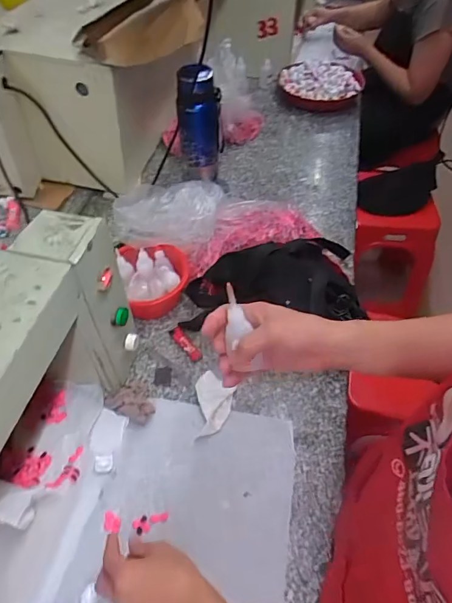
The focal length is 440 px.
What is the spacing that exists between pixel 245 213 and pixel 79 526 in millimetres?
584

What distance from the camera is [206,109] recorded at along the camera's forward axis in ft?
2.77

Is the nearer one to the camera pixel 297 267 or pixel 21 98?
pixel 297 267

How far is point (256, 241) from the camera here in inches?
33.10

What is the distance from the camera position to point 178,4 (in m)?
0.72

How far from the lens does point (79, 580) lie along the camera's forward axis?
1.749ft

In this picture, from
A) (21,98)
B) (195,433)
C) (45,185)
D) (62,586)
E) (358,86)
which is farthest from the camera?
(358,86)

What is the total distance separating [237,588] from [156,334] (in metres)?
0.40

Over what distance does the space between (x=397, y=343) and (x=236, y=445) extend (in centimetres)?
32.9

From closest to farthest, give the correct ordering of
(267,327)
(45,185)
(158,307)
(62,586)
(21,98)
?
(267,327)
(62,586)
(158,307)
(21,98)
(45,185)

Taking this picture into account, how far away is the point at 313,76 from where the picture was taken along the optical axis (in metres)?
1.24

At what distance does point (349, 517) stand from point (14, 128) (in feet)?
3.03

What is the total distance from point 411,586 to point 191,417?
0.40m

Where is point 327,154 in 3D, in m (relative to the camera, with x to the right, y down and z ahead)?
(0.259, -0.375, 1.128)

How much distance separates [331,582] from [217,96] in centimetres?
79.3

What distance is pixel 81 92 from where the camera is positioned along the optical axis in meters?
0.85

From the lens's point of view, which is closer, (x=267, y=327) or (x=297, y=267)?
(x=267, y=327)

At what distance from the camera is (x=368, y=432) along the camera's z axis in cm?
105.4

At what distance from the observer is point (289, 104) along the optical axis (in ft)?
4.12

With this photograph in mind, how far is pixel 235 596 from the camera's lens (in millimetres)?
535

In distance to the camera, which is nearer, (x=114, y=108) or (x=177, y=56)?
(x=177, y=56)

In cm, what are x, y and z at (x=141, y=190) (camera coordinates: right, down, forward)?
(-16.1, -21.1, 83.8)

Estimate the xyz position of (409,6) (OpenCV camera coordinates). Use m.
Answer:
(0.588, -0.945, 1.416)
